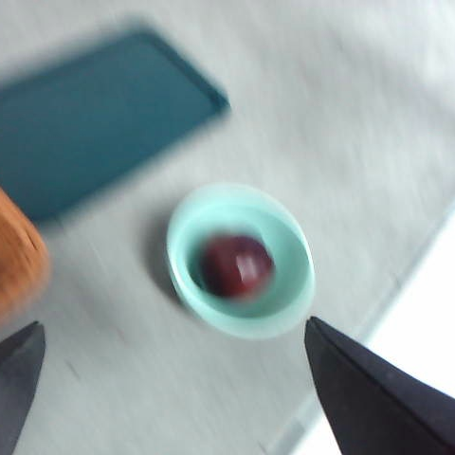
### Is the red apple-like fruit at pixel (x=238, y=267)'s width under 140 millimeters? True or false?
True.

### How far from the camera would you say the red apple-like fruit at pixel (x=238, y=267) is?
Approx. 33.7 centimeters.

